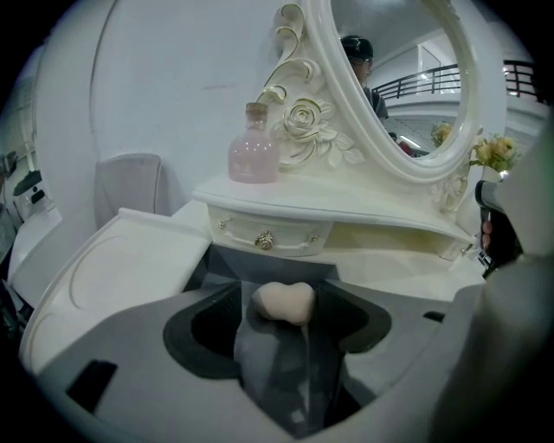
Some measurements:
**So how far away from us is pixel (249,161) in this picture? I need it in metres. Round it. Reply in plain English.**
About 0.16 m from the camera.

**I need the actual distance from pixel (194,243) to the open box located at (212,264), not the on-screen one. I need it in metres. Round it. Reply in plain English.**
approx 0.04 m

**What's the distance between pixel (359,240) and pixel (249,161)? I need it in metres. Round it. Reply in plain English.**
Roughly 0.25 m.

